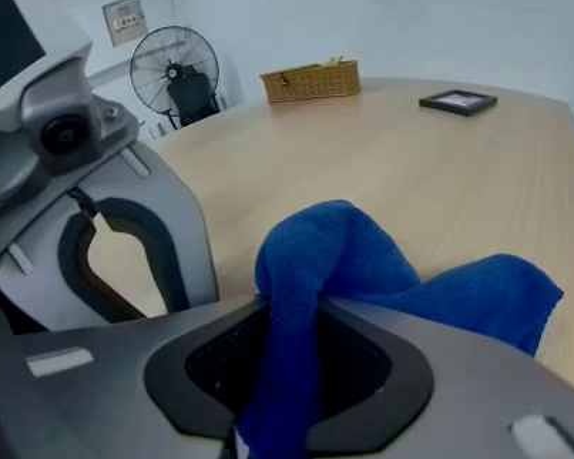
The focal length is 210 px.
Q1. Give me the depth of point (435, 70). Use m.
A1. Around 0.49m

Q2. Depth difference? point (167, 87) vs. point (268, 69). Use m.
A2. Around 0.89m

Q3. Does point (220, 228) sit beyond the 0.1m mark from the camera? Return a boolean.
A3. True

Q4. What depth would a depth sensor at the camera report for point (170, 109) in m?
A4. Around 2.19m

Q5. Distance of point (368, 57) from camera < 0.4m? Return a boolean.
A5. False

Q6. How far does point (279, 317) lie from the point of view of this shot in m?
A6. Around 0.10m

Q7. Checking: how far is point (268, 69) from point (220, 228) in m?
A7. Around 1.40m

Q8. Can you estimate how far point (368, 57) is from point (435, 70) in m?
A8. Around 0.28m

